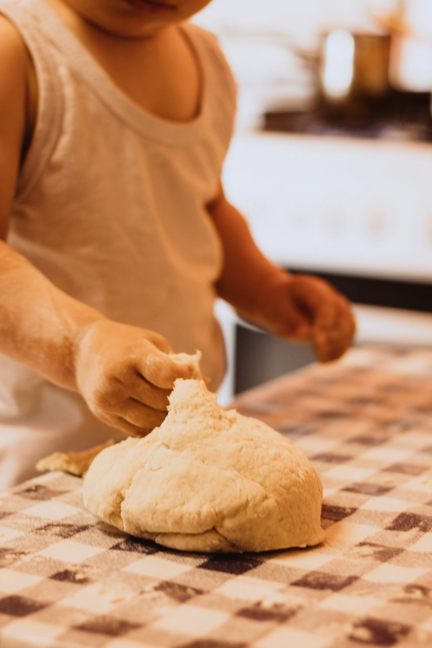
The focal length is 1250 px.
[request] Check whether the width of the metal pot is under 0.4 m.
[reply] Yes
